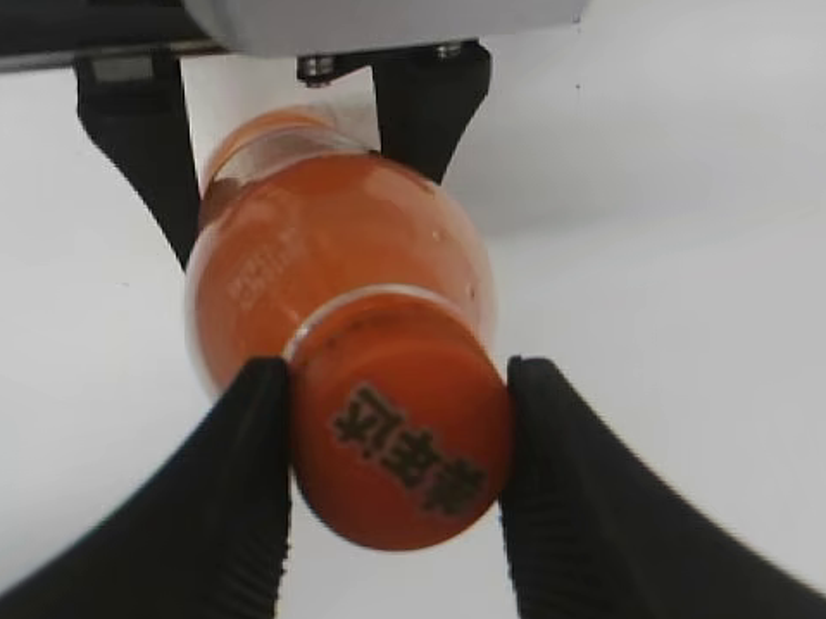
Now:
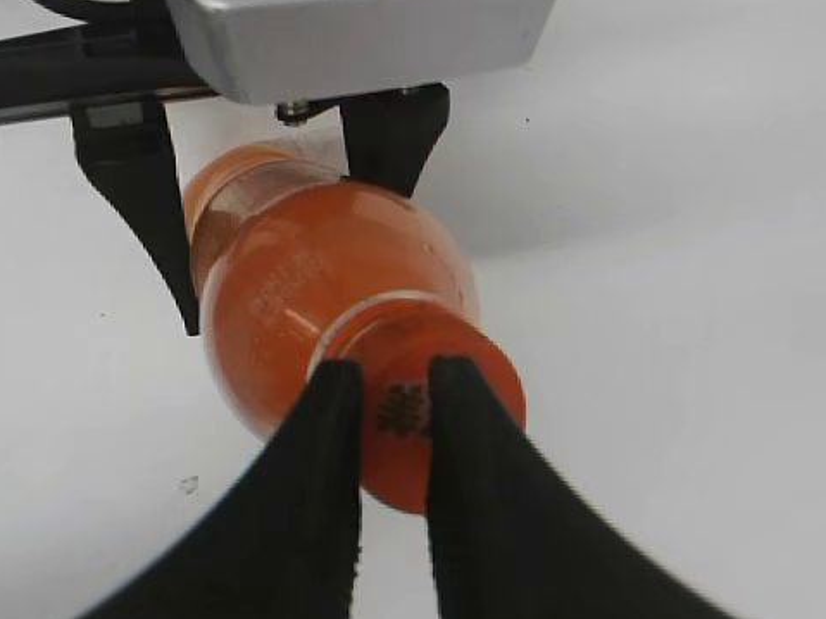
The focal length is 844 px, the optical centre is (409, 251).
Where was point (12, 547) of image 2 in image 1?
[10, 513]
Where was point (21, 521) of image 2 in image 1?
[19, 487]
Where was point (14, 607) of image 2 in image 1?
[10, 574]
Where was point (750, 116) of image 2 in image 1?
[810, 98]
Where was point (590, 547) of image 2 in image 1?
on the gripper
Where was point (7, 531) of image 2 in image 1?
[5, 497]
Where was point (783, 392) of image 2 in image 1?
[824, 394]
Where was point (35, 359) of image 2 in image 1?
[38, 321]
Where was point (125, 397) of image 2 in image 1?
[130, 365]
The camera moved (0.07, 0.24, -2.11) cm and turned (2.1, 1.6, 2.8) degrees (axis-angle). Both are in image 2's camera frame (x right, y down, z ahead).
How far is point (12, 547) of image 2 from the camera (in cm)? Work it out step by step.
Match in image 1: (10, 513)
Lens distortion: small
With the camera's turn undone = (10, 513) rotated by (-2.1, -1.6, -2.8) degrees = (-10, 572)
Parallax in y = 572 - 547 = 25 px
Pixels from centre = 572 - 251 = 321 px
Depth = (focal length · move down - pixels from centre · move ahead) / parallax = (844 · 0.24 - 321 · (-2.11)) / 25 = (202.56 - (-677.31)) / 25 = 879.87 / 25 = 35.2 cm
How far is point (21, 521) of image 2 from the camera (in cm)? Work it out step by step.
Match in image 1: (19, 487)
Lens distortion: small
With the camera's turn undone = (19, 487) rotated by (-2.1, -1.6, -2.8) degrees = (-2, 544)
Parallax in x = -2 - 21 = -23 px
Pixels from centre = -2 - 409 = -411 px
Depth = (focal length · move right - pixels from centre · move ahead) / parallax = (844 · 0.07 - (-411) · (-2.11)) / (-23) = (59.08 - 867.21) / (-23) = -808.13 / (-23) = 35.1 cm
